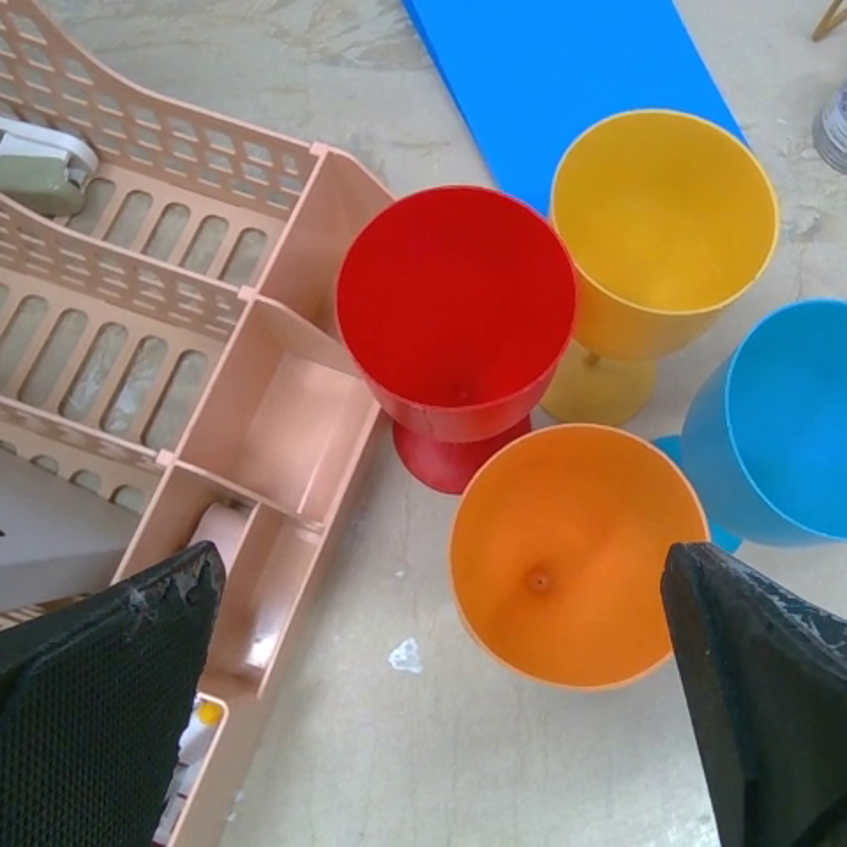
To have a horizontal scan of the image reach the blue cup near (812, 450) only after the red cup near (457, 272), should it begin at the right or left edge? Left
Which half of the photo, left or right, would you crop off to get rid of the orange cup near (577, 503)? Right
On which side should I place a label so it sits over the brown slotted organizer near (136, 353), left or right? Left
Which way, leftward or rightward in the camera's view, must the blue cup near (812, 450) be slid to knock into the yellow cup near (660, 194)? Leftward
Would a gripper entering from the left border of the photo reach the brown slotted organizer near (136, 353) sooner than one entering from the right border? Yes
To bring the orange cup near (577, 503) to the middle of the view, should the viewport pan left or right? Right
